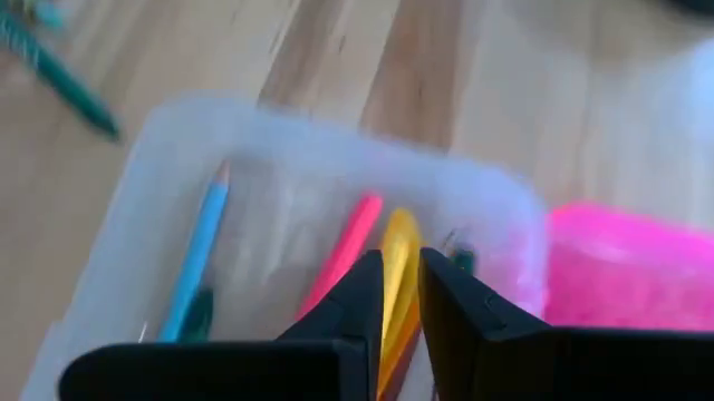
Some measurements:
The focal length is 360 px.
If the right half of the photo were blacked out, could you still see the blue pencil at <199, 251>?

yes

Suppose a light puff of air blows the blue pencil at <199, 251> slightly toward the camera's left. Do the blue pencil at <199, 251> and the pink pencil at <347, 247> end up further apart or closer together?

further apart

